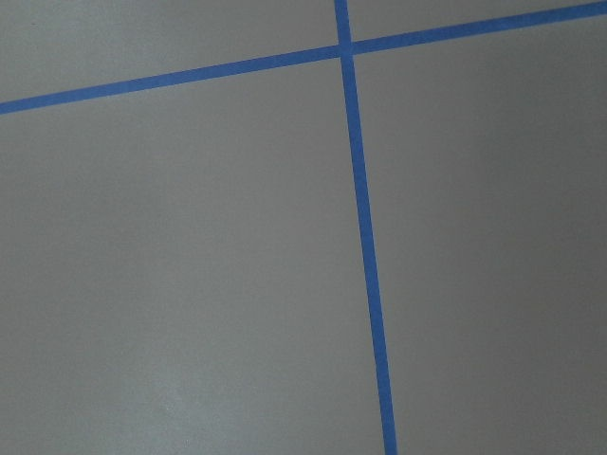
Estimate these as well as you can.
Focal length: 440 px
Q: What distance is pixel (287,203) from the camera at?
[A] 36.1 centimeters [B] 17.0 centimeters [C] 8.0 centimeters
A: [A]
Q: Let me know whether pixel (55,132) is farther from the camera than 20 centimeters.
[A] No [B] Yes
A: [B]
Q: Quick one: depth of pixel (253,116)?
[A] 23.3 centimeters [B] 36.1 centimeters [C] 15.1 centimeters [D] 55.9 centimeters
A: [B]
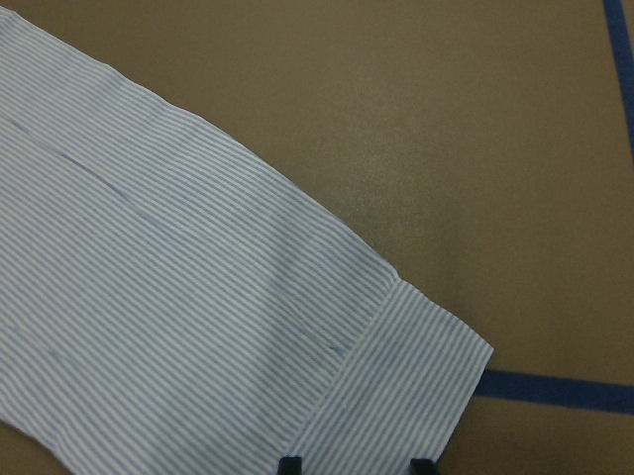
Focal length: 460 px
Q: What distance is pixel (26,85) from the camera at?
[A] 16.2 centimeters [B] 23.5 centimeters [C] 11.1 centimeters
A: [B]
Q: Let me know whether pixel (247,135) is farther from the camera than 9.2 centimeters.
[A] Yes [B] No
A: [A]
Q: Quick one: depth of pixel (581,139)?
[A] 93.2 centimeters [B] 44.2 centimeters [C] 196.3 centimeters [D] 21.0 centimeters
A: [D]
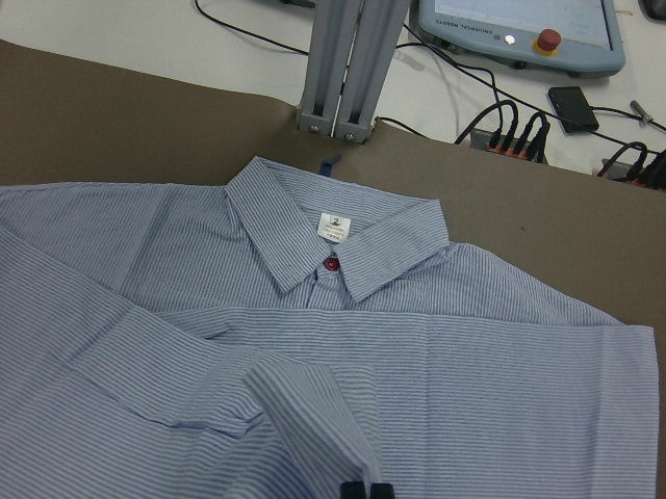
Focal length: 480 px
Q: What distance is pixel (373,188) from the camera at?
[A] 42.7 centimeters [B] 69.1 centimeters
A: [A]
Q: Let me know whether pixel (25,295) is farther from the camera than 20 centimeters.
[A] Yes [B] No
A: [A]
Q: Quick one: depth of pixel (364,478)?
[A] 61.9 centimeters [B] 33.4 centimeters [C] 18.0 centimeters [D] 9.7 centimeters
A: [C]
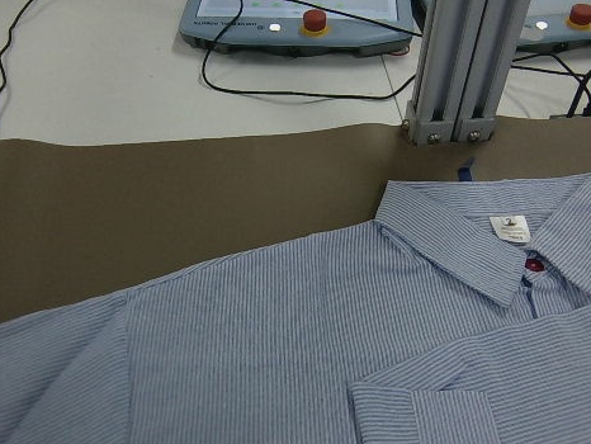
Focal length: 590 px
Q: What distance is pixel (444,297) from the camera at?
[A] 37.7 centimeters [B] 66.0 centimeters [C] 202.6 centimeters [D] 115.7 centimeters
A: [A]
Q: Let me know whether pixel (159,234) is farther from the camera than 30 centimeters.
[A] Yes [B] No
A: [A]
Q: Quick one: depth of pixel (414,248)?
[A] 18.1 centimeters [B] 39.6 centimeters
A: [B]
